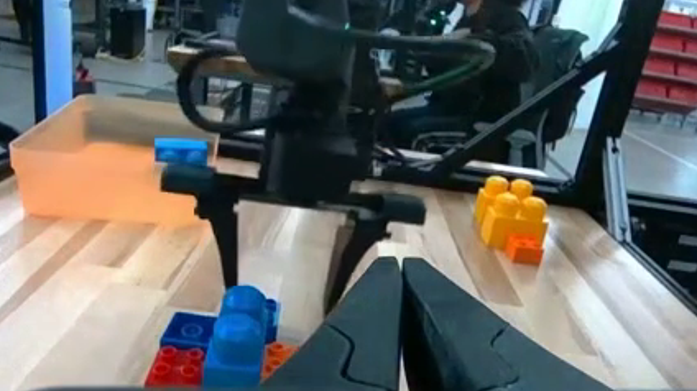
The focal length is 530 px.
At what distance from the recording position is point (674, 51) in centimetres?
409.0

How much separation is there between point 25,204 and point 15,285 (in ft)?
0.43

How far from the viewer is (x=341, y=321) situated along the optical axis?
0.250 feet

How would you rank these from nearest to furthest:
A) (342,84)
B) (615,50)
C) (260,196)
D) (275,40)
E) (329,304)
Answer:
(275,40), (342,84), (260,196), (329,304), (615,50)

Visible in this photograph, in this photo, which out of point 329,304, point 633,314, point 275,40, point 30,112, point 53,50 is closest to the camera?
point 275,40

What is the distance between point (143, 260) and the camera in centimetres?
46.8

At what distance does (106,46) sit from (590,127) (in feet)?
15.54

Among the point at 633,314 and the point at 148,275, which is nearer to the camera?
the point at 148,275

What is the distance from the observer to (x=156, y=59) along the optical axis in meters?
4.78

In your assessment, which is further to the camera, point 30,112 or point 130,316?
point 30,112

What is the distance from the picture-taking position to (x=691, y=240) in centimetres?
78.1

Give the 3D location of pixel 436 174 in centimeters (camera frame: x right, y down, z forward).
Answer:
(12.6, -3.0, 76.2)

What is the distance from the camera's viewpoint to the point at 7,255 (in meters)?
0.44

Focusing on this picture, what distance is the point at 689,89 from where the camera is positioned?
4.12 m

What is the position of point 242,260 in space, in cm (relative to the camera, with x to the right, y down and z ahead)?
(-9.8, 6.0, 49.4)

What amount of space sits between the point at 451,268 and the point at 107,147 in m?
0.49

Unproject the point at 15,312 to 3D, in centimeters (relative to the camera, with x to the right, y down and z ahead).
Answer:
(-23.5, 8.3, 37.6)

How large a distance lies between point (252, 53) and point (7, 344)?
0.813 feet

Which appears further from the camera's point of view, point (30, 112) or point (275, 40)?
point (30, 112)

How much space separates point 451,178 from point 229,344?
524 mm

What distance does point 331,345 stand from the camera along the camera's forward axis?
0.225ft

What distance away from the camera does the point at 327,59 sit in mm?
300

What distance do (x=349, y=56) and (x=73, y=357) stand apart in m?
0.26
